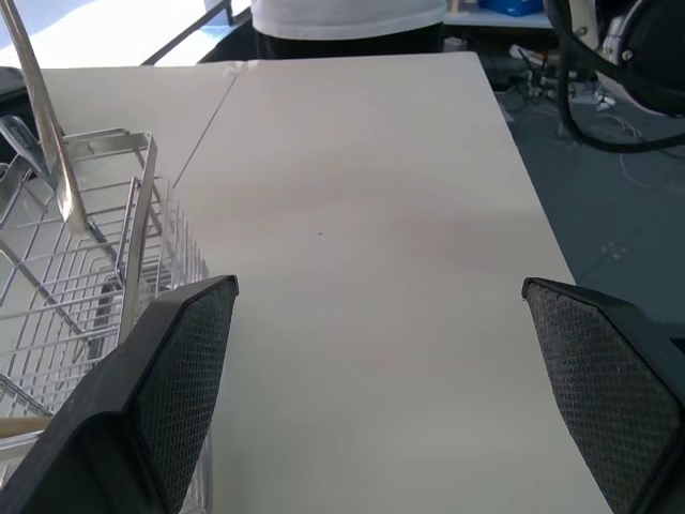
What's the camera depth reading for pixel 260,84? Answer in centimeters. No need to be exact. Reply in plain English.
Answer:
Looks like 65 centimeters.
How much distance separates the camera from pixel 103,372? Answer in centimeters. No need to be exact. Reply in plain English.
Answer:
I'd estimate 6 centimeters.
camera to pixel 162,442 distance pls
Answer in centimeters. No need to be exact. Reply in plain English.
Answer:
Somewhere near 6 centimeters.
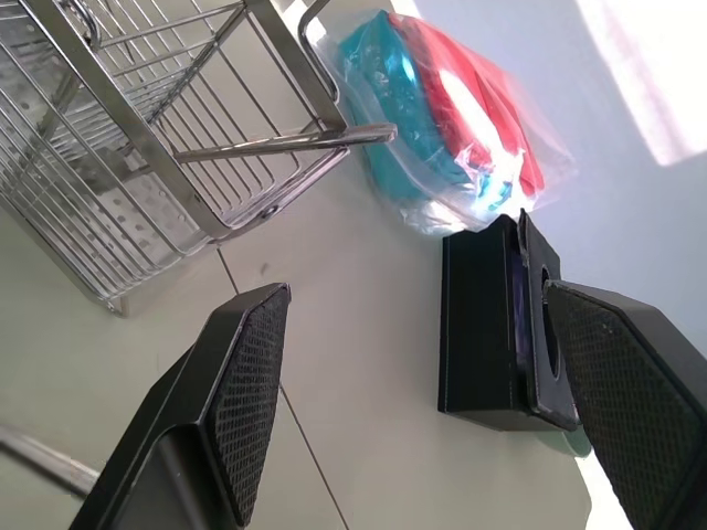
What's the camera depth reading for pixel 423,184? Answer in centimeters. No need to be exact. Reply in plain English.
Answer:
Looks like 40 centimeters.
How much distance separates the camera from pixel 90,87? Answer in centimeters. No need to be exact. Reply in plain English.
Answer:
I'd estimate 12 centimeters.
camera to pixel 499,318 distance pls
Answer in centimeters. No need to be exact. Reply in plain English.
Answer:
Somewhere near 40 centimeters.
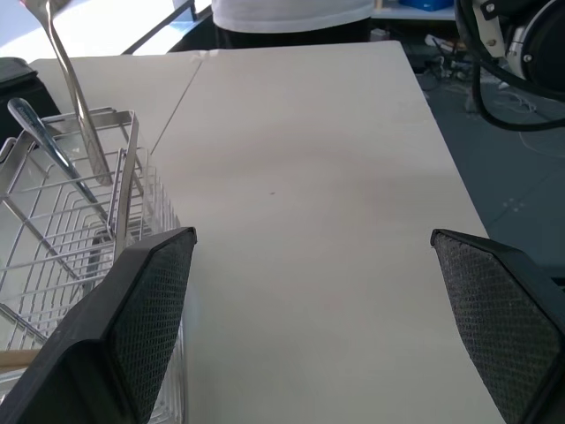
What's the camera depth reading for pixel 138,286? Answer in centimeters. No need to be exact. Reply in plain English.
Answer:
Looks like 7 centimeters.
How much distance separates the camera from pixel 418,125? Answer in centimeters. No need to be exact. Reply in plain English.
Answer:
I'd estimate 47 centimeters.
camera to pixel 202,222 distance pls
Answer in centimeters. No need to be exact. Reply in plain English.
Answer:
Somewhere near 36 centimeters.
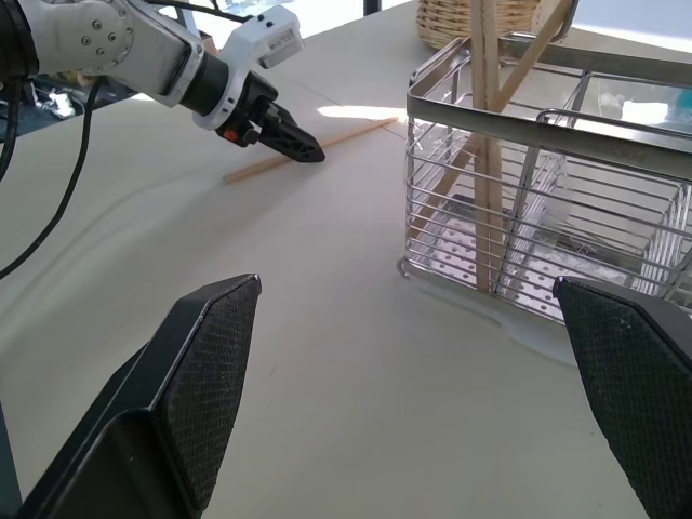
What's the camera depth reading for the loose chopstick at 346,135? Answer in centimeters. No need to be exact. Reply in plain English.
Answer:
Looks like 46 centimeters.
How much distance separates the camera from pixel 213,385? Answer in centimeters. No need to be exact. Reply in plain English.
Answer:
I'd estimate 7 centimeters.
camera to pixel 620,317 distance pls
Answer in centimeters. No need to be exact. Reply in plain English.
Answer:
Somewhere near 8 centimeters.
